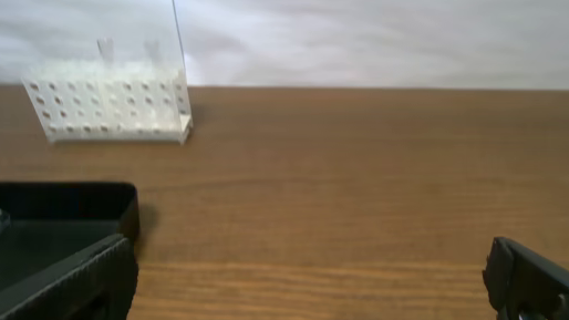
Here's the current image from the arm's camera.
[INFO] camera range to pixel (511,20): 537 millimetres
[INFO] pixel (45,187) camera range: 343 millimetres
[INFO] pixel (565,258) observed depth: 303 millimetres
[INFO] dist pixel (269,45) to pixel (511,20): 390 millimetres
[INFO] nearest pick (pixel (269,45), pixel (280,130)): pixel (280,130)
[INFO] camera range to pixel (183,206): 377 millimetres
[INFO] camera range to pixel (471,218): 349 millimetres
